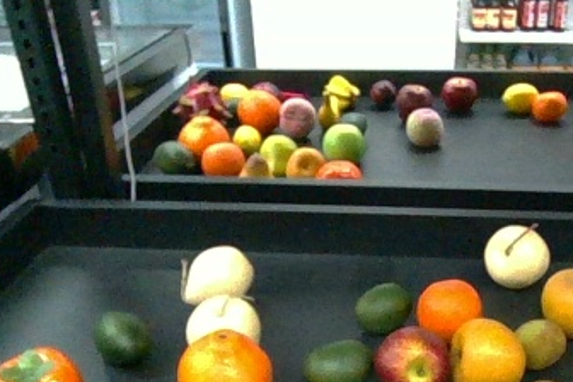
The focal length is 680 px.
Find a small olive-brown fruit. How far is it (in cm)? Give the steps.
Pixel: (541, 343)
Endpoints: (534, 318), (551, 365)
Size in pixels = √((551 − 534)² + (365 − 318)²) = 50 px
True size ≈ 5.6 cm
Depth = focal length × true size / size in pixels = 680 × 5.6 / 50 = 76.2 cm
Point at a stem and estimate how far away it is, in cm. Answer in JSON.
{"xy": [524, 239], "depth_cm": 92.1}
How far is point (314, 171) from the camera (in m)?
1.234
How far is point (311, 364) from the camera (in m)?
0.748
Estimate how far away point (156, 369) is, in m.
0.794
